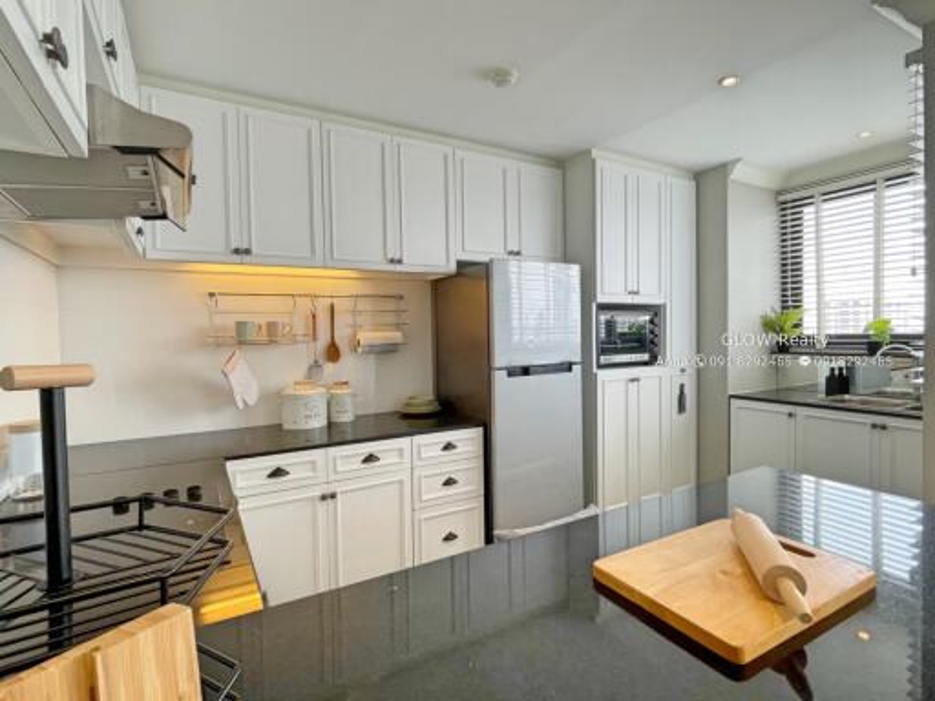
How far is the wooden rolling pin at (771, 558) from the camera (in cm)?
71.5
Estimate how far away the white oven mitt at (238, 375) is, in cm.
238.5
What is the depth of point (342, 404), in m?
2.549
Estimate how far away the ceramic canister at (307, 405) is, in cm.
241.2
